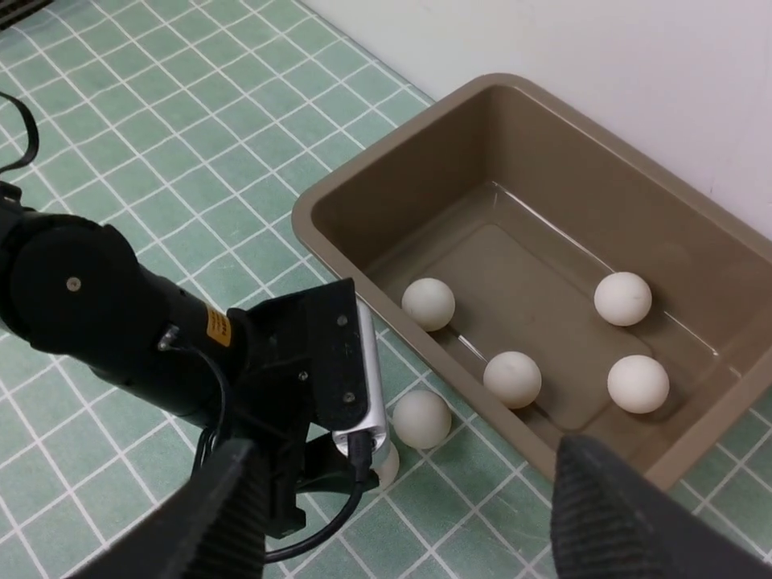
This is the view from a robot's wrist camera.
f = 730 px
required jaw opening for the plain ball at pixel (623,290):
4.0 cm.
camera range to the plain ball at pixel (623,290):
53.4 cm.
